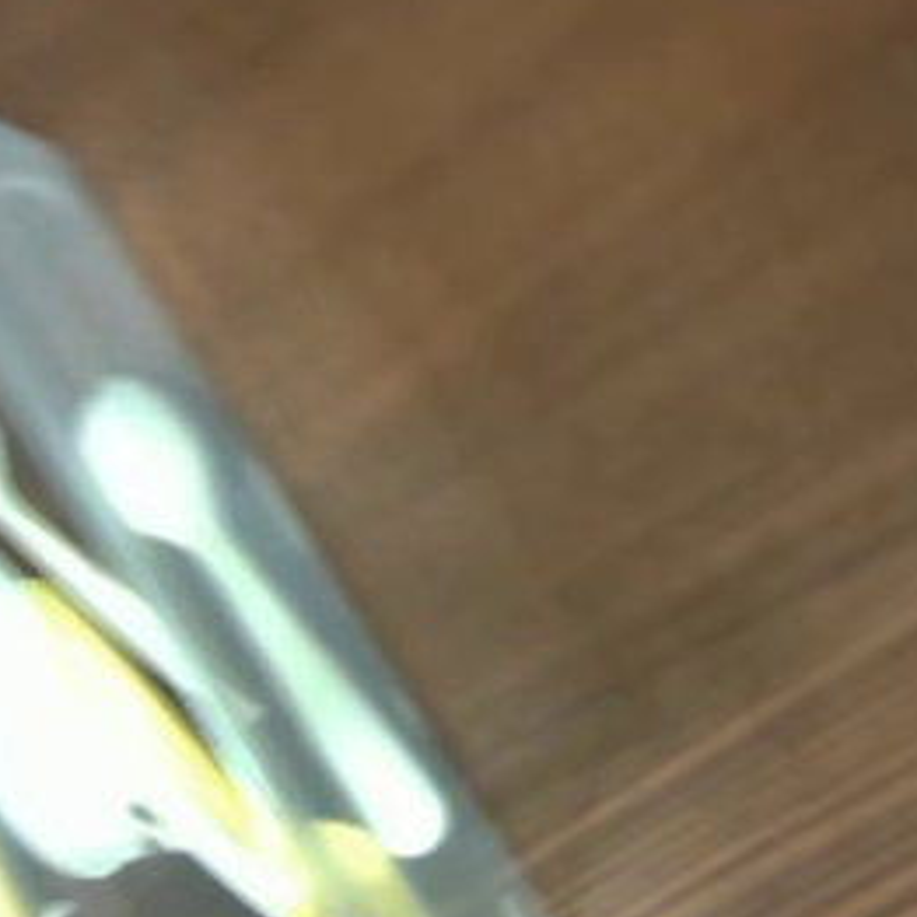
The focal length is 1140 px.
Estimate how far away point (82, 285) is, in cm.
34.0
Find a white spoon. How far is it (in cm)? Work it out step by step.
Location: (138, 435)
Edges: (104, 391), (415, 856)
Span in the image = sqrt((415 - 104)^2 + (856 - 391)^2) = 559 px
Physical span: about 15.8 cm
Depth = focal length * physical span / span in the image = 1140 * 15.8 / 559 = 32.2 cm
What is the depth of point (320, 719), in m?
0.310
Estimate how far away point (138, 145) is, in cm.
33.7
